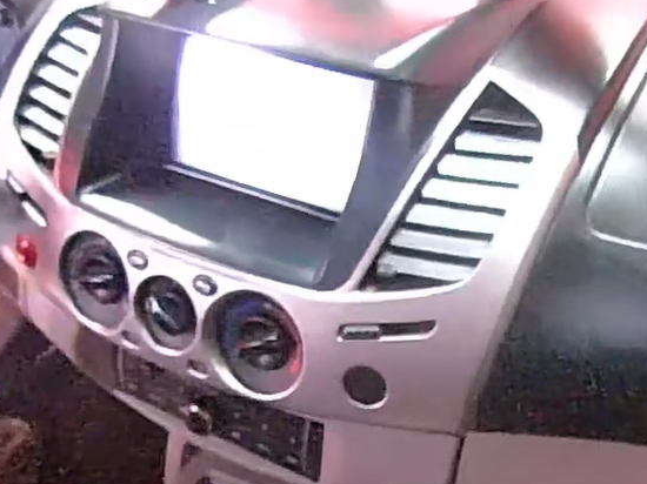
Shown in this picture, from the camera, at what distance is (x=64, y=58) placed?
55.7 centimetres

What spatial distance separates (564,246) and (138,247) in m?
0.260

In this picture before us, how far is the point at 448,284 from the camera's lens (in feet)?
1.356

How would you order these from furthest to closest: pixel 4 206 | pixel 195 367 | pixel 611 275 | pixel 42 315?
1. pixel 42 315
2. pixel 4 206
3. pixel 195 367
4. pixel 611 275

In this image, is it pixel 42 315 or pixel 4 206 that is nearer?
pixel 4 206

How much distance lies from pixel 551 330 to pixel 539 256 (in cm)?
4.7

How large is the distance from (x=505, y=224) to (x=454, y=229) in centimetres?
2.9

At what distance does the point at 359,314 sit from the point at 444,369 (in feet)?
0.186

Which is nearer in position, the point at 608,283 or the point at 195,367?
the point at 608,283

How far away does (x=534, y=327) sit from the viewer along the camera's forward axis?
418 millimetres

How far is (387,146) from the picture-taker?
1.407 ft

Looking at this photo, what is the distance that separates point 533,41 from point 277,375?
0.863 feet

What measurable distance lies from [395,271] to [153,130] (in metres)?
0.206

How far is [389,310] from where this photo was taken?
423 millimetres

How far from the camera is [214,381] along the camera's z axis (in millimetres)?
481

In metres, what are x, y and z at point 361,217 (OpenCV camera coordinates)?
(0.023, -0.014, 0.434)

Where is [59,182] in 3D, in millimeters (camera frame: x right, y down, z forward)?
(-174, -40, 520)

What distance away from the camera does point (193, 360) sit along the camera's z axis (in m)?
0.482

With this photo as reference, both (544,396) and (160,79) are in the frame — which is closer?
(544,396)

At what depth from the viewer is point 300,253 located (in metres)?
0.447

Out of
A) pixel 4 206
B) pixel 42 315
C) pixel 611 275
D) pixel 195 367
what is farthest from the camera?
pixel 42 315

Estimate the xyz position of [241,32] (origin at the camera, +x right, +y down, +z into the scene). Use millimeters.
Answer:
(-61, -159, 573)

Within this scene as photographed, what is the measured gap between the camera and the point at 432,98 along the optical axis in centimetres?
42.7
